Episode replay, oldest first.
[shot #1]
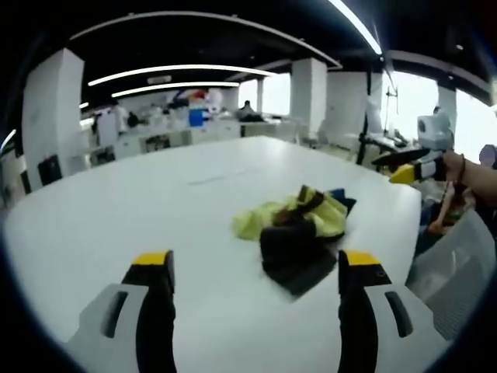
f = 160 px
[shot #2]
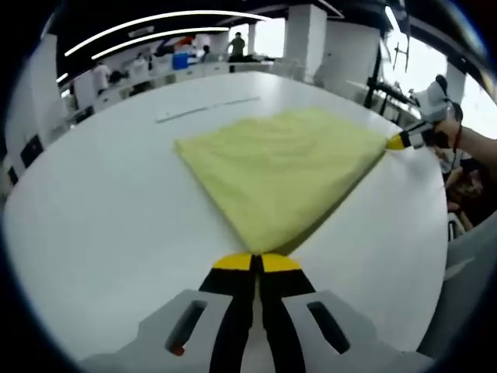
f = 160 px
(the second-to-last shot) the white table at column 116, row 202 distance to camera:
36.3 cm
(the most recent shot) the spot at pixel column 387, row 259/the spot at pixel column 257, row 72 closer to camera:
the spot at pixel column 387, row 259
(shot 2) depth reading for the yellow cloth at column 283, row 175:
17.8 cm
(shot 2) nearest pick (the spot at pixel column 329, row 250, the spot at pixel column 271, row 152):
the spot at pixel column 329, row 250
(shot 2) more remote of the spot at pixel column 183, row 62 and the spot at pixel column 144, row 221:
the spot at pixel column 183, row 62
